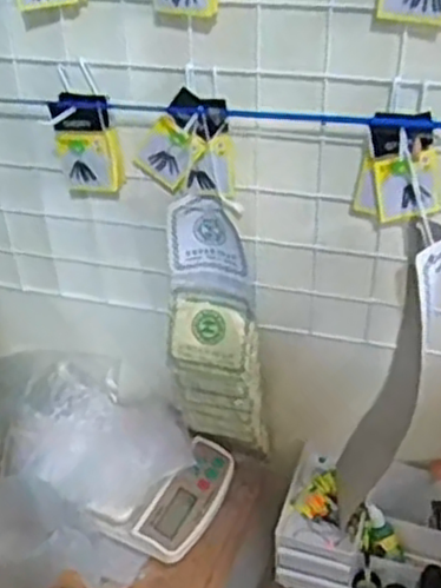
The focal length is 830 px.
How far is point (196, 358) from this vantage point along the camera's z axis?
0.89 m

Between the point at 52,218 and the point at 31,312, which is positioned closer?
the point at 52,218

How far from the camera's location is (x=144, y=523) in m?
0.89

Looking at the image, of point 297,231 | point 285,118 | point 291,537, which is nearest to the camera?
point 285,118

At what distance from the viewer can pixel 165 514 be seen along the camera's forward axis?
894 millimetres

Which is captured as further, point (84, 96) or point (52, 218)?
point (52, 218)

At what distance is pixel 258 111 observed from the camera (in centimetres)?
72.7

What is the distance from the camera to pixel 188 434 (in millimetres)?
989

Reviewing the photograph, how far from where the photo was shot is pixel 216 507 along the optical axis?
92.9 cm

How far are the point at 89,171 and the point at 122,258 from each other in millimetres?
135

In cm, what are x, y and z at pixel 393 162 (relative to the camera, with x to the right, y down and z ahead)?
(14.0, -10.7, 69.9)

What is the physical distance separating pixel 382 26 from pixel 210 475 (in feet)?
1.72

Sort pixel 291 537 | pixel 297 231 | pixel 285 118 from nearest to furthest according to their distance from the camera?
pixel 285 118 → pixel 297 231 → pixel 291 537

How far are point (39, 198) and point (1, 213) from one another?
0.173ft

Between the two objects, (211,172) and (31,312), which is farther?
(31,312)

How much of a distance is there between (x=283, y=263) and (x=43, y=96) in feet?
0.92

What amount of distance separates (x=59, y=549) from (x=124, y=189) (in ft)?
1.25

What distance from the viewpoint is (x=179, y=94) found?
73.8 cm

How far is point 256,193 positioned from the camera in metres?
0.79

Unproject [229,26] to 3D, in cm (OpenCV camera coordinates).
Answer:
(0.6, -22.1, 70.2)

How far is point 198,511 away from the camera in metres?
0.92

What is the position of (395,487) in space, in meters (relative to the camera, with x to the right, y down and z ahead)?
(0.204, 0.227, 0.981)

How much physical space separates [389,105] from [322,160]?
0.08 m
